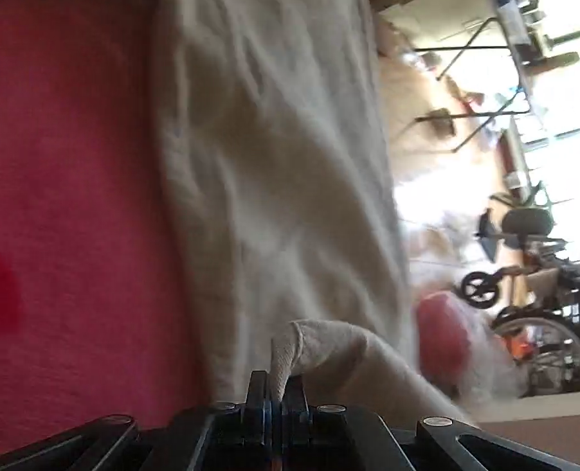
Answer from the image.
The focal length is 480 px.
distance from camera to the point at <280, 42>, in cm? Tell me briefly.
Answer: The range from the camera to the point at <280, 42> is 27.8 cm.
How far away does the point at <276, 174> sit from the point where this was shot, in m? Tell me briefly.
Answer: The camera sees the point at <276, 174> at a depth of 0.256 m.
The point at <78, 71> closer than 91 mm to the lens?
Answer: No
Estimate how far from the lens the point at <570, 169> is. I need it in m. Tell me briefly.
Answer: The point at <570, 169> appears at a camera distance of 2.609 m.
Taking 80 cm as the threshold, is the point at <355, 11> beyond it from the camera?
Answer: No
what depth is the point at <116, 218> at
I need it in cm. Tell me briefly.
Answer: Looking through the camera, the point at <116, 218> is about 19.5 cm away.
